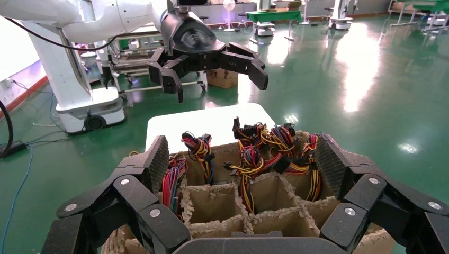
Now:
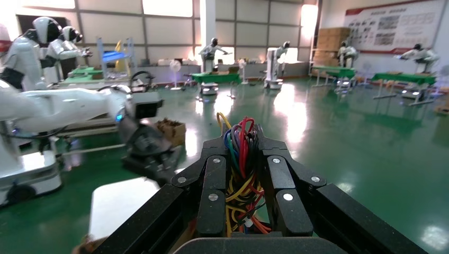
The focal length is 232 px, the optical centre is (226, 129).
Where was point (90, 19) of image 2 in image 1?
out of view
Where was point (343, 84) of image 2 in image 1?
[437, 22]
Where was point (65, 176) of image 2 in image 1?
[128, 110]
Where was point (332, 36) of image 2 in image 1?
out of view
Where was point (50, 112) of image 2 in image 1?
[92, 18]
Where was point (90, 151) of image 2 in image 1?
[148, 89]
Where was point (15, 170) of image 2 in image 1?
[87, 101]
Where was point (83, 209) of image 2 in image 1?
[143, 140]
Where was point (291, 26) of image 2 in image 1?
out of view
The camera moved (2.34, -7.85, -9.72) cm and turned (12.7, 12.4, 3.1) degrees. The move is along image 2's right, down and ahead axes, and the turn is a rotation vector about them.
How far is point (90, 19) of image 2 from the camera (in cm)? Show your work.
Match in image 1: out of view, so can't triangulate
Depth by eye: about 637.7 cm
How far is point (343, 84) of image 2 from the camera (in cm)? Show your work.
Match in image 1: (437, 22)
Lens distortion: small
Without the rotation = (437, 22) rotated by (-12.7, -12.4, -3.1) degrees = (346, 82)
Shift in x = 346 - 343 = 3 px, too small to triangulate
Depth by eye: about 746.3 cm
